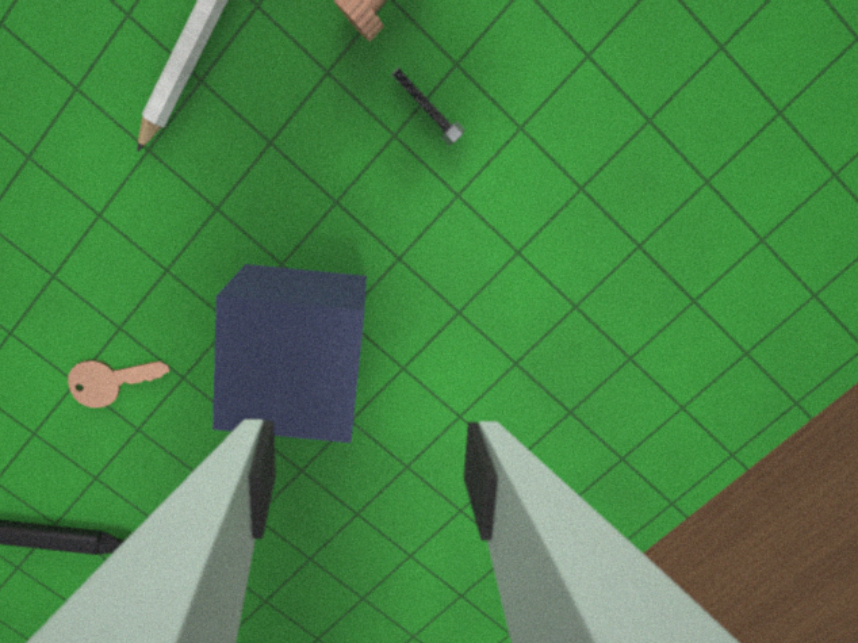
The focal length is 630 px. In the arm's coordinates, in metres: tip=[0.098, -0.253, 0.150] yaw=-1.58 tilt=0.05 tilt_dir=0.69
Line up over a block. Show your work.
Block: at (288, 351)
Going straight down, the gripper lands at: (372, 281)
Offset right in the picture ~ -0.030 m
Offset up in the picture ~ -0.013 m
Picture right, in the arm's axes = (cos(yaw), sin(yaw)) = (cos(-1.58), sin(-1.58)) = (-0.009, -1.000)
Picture up, in the arm's axes = (-sin(yaw), cos(yaw)) = (1.000, -0.009)
Move = offset right * picture right + offset up * picture up = -0.030 * (-0.009, -1.000) + (-0.013) * (1.000, -0.009) = (-0.013, 0.030) m
Goal = tip + move = (0.098, -0.253) + (-0.013, 0.030) = (0.085, -0.223) m
Length of the move = sqrt((-0.013)**2 + 0.030**2) = 0.033 m
Lined up before moving (within 0.02 m)? 0.033 >= 0.02, so no
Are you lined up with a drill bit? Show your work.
Drill bit: at (50, 538)
Going straight down, the gripper lands at: (372, 281)
Offset right in the picture ~ -0.156 m
Offset up in the picture ~ -0.129 m
Picture right, in the arm's axes = (cos(yaw), sin(yaw)) = (cos(-1.58), sin(-1.58)) = (-0.009, -1.000)
Picture up, in the arm's axes = (-sin(yaw), cos(yaw)) = (1.000, -0.009)
Move = offset right * picture right + offset up * picture up = -0.156 * (-0.009, -1.000) + (-0.129) * (1.000, -0.009) = (-0.128, 0.157) m
Goal = tip + move = (0.098, -0.253) + (-0.128, 0.157) = (-0.030, -0.096) m
Length of the move = sqrt((-0.128)**2 + 0.157**2) = 0.203 m
Lined up (within 0.02 m)? 0.203 >= 0.02, so no
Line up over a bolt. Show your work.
Bolt: at (435, 114)
Going straight down, the gripper lands at: (372, 281)
Offset right in the picture ~ 0.023 m
Offset up in the picture ~ 0.069 m
Picture right, in the arm's axes = (cos(yaw), sin(yaw)) = (cos(-1.58), sin(-1.58)) = (-0.009, -1.000)
Picture up, in the arm's axes = (-sin(yaw), cos(yaw)) = (1.000, -0.009)
Move = offset right * picture right + offset up * picture up = 0.023 * (-0.009, -1.000) + 0.069 * (1.000, -0.009) = (0.069, -0.024) m
Goal = tip + move = (0.098, -0.253) + (0.069, -0.024) = (0.167, -0.277) m
Length of the move = sqrt(0.069**2 + (-0.024)**2) = 0.073 m
Lined up before moving (within 0.02 m)? 0.073 >= 0.02, so no
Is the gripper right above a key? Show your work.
Key: at (108, 379)
Going straight down, the gripper lands at: (372, 281)
Offset right in the picture ~ -0.121 m
Offset up in the picture ~ -0.048 m
Picture right, in the arm's axes = (cos(yaw), sin(yaw)) = (cos(-1.58), sin(-1.58)) = (-0.009, -1.000)
Picture up, in the arm's axes = (-sin(yaw), cos(yaw)) = (1.000, -0.009)
Move = offset right * picture right + offset up * picture up = -0.121 * (-0.009, -1.000) + (-0.048) * (1.000, -0.009) = (-0.047, 0.121) m
Goal = tip + move = (0.098, -0.253) + (-0.047, 0.121) = (0.051, -0.132) m
Length of the move = sqrt((-0.047)**2 + 0.121**2) = 0.130 m
Lined up (within 0.02 m)? 0.130 >= 0.02, so no
